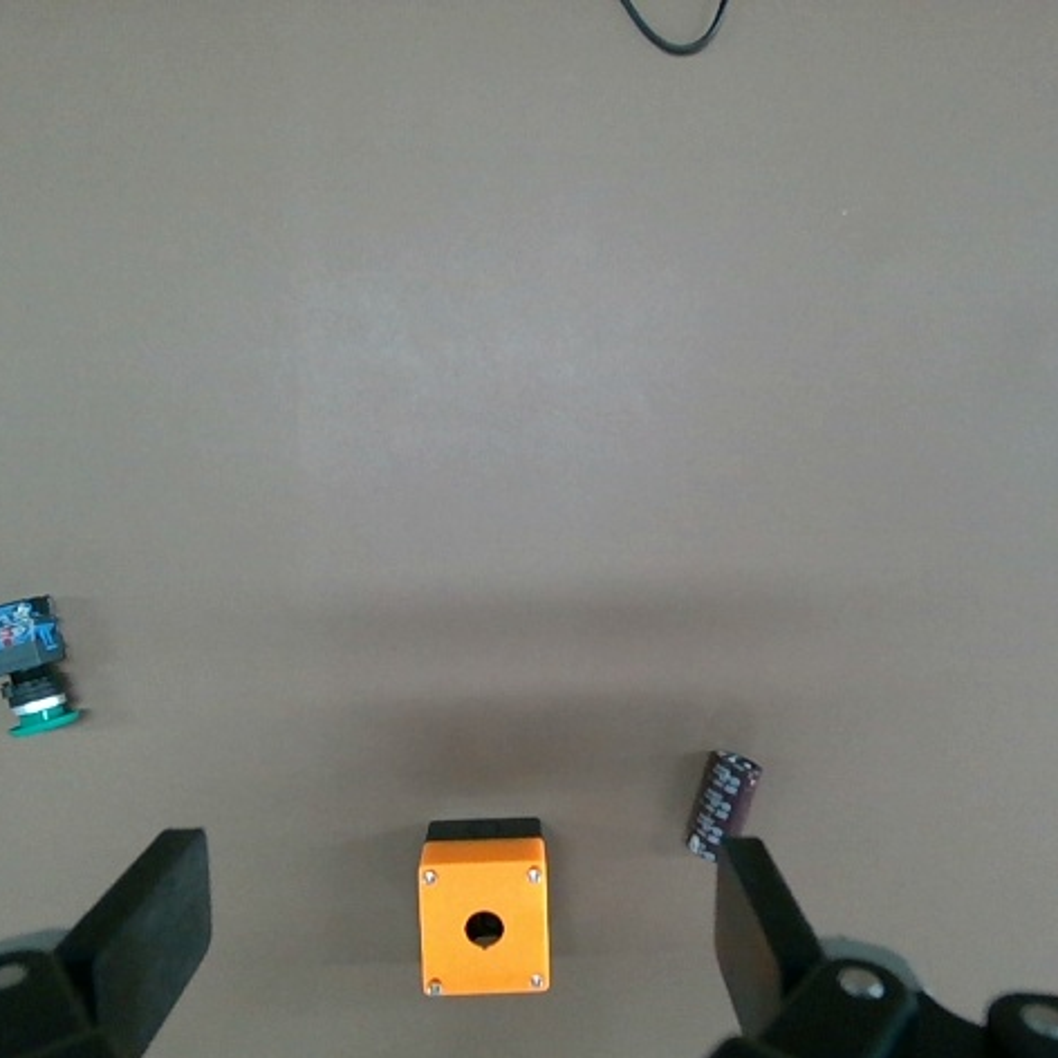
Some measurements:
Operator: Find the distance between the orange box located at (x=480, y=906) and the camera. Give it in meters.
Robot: roughly 0.488 m
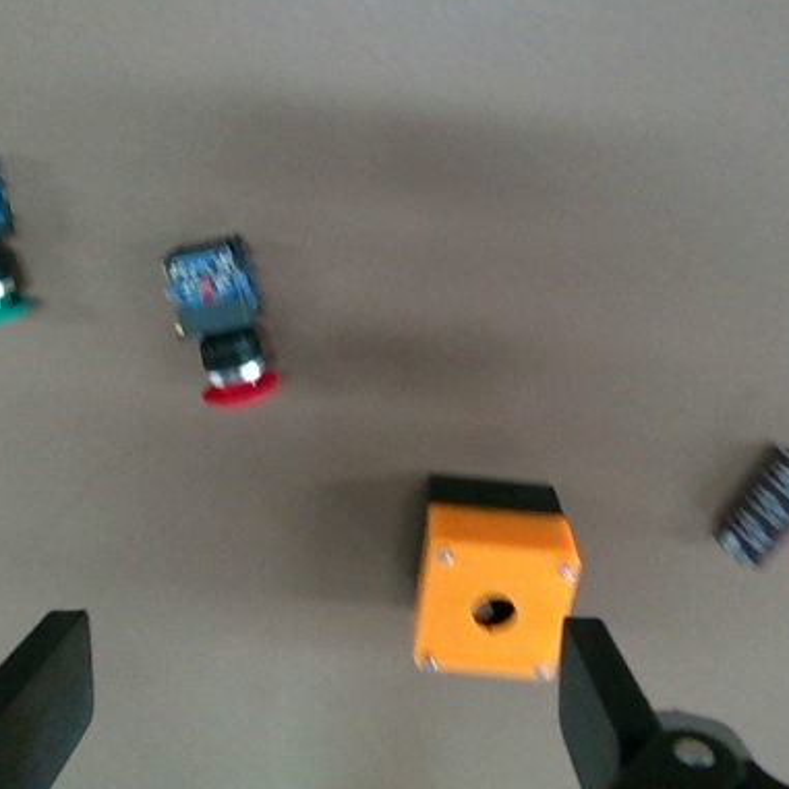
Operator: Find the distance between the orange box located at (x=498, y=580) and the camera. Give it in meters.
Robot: roughly 0.389 m
